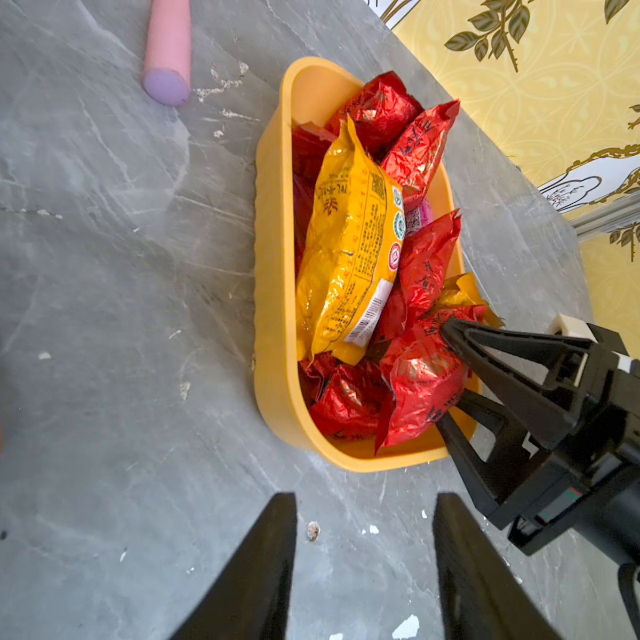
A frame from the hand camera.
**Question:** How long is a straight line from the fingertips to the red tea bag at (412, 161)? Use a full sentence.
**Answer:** Measured at the fingertips, my distance to the red tea bag at (412, 161) is 8.4 in.

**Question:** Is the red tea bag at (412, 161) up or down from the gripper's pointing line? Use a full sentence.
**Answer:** For pointing at the red tea bag at (412, 161), the required vertical shift in gripper coordinates is up.

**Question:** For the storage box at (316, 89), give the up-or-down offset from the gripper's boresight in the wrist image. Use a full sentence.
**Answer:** To line the gripper up with the storage box at (316, 89) in its own frame, it must move 4.1 in up.

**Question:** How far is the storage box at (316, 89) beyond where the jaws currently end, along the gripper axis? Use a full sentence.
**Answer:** The approach-axis offset between the TCP and the storage box at (316, 89) is 9.0 in.

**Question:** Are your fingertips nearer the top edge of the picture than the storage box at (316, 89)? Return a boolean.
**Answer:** False.

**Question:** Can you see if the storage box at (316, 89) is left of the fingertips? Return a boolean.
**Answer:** True

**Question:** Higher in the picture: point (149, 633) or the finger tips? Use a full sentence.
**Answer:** In the picture, the finger tips appear higher than point (149, 633).

